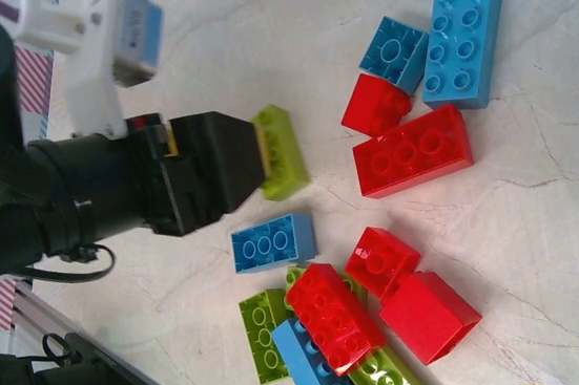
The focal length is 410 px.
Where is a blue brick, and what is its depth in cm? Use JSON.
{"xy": [463, 34], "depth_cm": 21.7}
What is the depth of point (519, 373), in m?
0.216
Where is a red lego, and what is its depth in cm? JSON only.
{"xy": [428, 147], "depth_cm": 22.8}
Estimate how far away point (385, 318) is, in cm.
22.8
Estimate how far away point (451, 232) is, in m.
0.239
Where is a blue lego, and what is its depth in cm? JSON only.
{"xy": [278, 241], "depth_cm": 29.4}
